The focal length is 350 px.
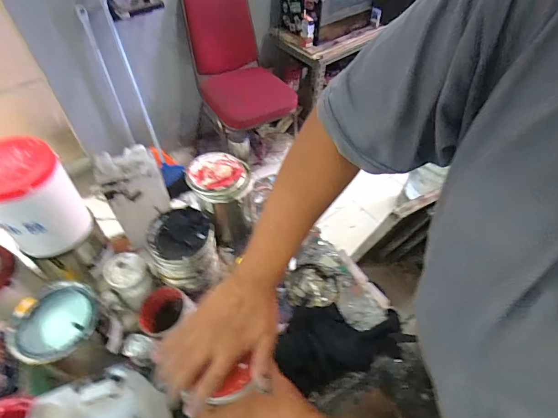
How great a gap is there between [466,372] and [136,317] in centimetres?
50.3

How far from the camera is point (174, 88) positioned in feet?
6.229

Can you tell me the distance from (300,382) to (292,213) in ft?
0.996

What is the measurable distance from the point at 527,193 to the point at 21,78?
6.419ft

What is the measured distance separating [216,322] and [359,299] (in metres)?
0.332

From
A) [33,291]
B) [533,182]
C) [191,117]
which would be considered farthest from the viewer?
[191,117]

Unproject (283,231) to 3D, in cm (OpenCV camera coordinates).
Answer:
(0.5, 2.7, 42.6)

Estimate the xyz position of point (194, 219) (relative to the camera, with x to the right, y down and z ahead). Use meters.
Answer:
(-0.138, 0.018, 0.571)

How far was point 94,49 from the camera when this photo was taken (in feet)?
4.961

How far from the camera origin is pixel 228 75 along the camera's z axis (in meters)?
2.017

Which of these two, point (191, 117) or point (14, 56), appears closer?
point (14, 56)

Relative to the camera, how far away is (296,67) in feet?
7.138

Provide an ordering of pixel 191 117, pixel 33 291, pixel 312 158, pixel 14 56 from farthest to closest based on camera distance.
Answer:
pixel 191 117 → pixel 14 56 → pixel 33 291 → pixel 312 158

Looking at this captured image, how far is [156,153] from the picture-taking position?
2.040m

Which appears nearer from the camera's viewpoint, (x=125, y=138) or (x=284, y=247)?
(x=284, y=247)

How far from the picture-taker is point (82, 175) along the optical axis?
194.9cm

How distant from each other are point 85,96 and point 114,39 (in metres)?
0.359

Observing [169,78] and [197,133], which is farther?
[197,133]

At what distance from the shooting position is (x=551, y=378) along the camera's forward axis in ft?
0.675

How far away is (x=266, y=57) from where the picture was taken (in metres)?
2.086

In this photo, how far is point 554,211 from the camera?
220 mm

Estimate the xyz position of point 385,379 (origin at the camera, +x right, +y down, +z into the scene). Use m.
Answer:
(0.173, 0.278, 0.566)

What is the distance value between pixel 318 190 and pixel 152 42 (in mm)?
1568
